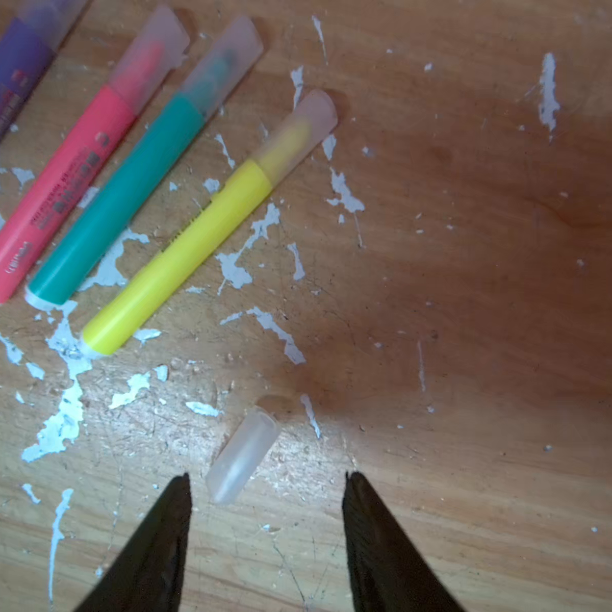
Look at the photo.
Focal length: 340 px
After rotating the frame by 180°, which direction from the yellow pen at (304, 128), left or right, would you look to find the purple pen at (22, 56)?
right
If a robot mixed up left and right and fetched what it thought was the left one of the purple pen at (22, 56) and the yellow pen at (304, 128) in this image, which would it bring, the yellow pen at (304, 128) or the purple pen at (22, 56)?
the yellow pen
